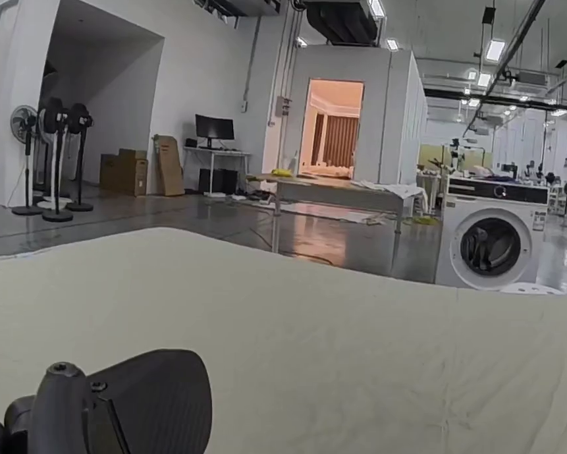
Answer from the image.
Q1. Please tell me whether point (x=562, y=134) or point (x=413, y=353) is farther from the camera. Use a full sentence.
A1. As for point (x=562, y=134) and point (x=413, y=353), the farther away is point (x=562, y=134).

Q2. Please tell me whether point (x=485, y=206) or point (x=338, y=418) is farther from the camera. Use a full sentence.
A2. As for point (x=485, y=206) and point (x=338, y=418), the farther away is point (x=485, y=206).

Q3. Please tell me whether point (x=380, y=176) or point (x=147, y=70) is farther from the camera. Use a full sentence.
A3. As for point (x=380, y=176) and point (x=147, y=70), the farther away is point (x=380, y=176).

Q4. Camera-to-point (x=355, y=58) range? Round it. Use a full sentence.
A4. Point (x=355, y=58) appears at a camera distance of 21 feet.

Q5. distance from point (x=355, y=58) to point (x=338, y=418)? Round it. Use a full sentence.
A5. The vector from point (x=355, y=58) to point (x=338, y=418) has a length of 23 feet.

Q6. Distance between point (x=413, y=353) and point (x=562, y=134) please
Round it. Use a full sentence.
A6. The straight-line distance between point (x=413, y=353) and point (x=562, y=134) is 26 feet.

